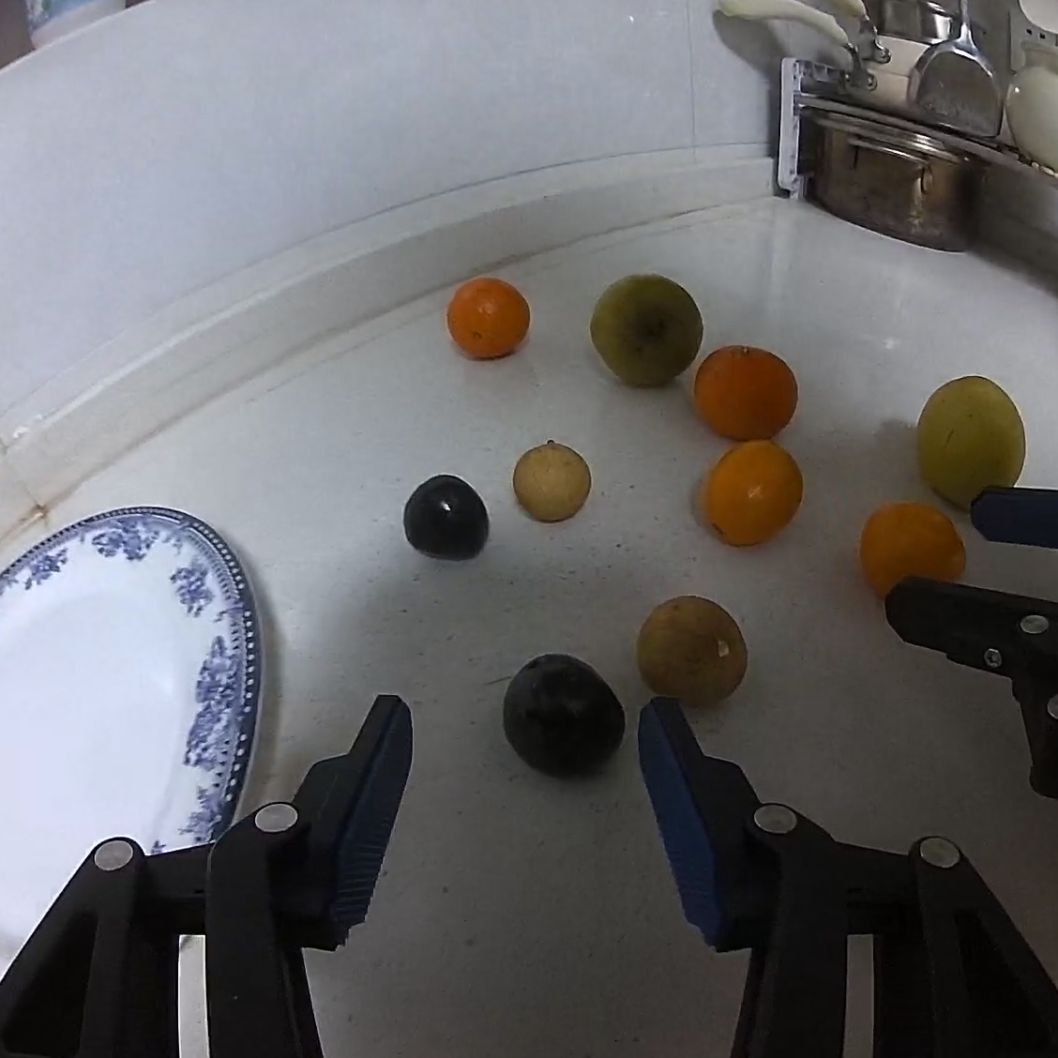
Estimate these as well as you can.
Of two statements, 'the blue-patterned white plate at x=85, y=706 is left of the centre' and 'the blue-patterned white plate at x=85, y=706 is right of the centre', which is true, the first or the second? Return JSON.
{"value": "the first"}

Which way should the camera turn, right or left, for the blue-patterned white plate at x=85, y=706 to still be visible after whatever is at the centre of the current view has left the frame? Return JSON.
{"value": "left"}

